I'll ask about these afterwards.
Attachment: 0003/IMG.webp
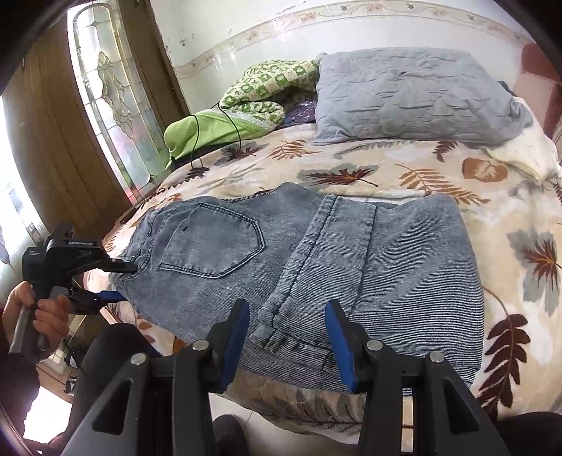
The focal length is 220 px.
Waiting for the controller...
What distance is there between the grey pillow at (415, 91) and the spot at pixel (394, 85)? 6 cm
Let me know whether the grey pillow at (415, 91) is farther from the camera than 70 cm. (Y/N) N
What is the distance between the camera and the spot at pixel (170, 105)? 91 cm
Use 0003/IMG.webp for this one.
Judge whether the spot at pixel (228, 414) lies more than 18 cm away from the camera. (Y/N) Y
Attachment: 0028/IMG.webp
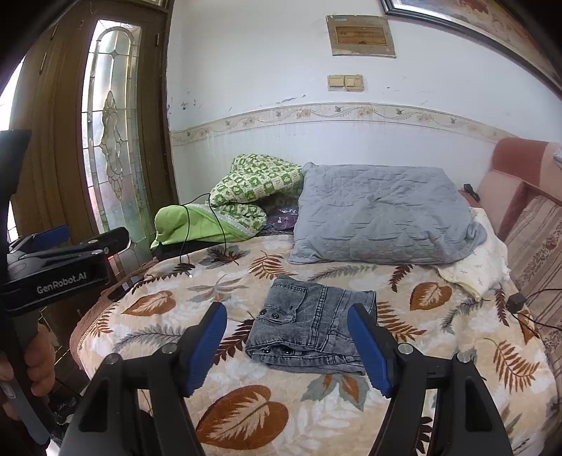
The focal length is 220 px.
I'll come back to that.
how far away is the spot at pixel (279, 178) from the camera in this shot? 80 cm
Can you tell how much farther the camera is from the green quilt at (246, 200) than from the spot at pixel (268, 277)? 19 cm
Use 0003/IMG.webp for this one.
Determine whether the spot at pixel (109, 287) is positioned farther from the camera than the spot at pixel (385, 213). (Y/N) Y
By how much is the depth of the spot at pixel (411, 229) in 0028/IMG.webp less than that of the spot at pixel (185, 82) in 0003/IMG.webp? 36 cm
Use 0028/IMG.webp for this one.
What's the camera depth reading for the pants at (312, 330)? 34 cm
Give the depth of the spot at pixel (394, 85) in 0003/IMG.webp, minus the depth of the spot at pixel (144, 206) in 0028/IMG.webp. -63 cm
